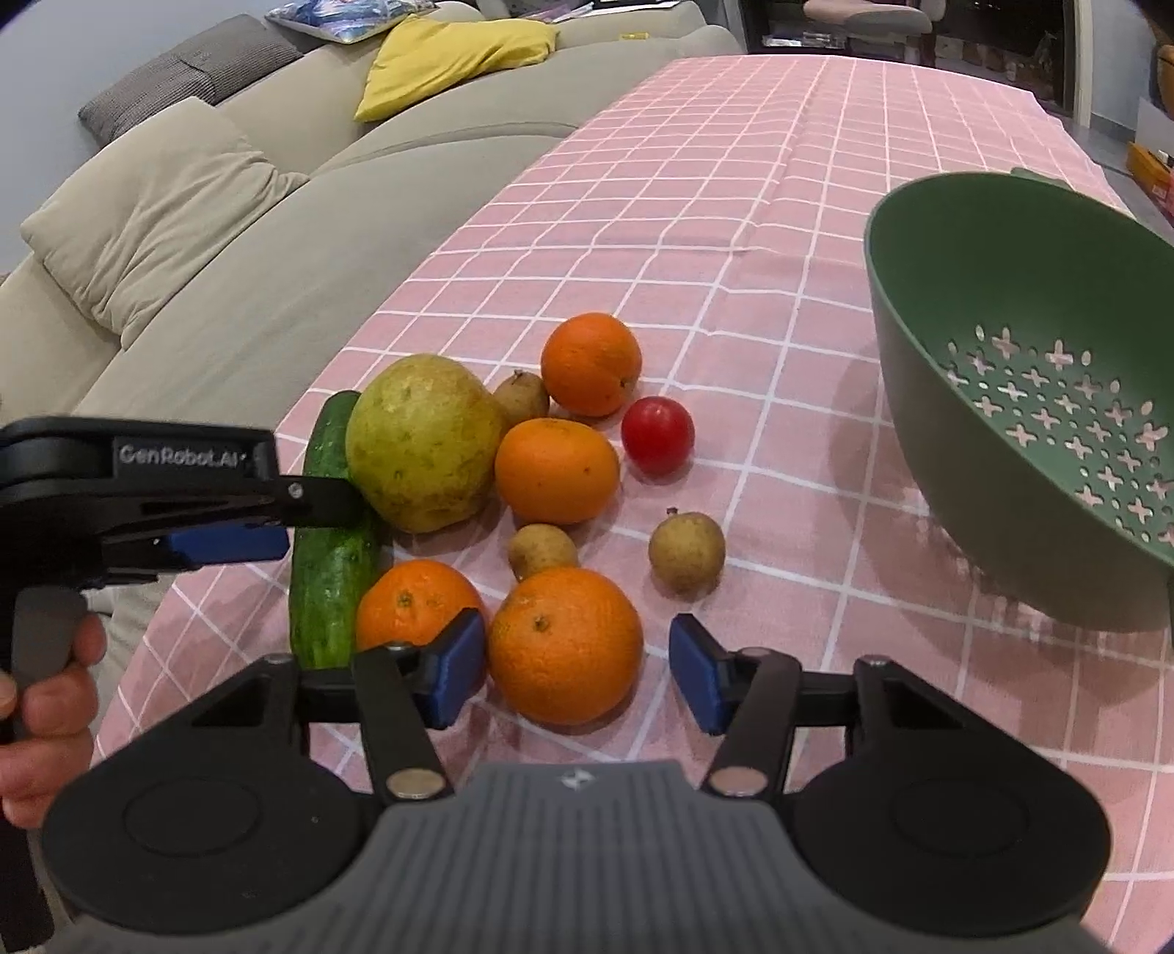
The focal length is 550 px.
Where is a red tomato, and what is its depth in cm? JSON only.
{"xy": [658, 434], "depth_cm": 19.6}
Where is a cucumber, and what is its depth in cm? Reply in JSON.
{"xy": [330, 573], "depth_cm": 18.6}
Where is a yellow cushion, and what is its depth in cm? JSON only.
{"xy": [456, 52], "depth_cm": 89.4}
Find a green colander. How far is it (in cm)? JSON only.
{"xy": [1028, 410], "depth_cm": 17.9}
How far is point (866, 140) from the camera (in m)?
0.366
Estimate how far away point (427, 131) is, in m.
0.713
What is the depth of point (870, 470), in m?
0.187
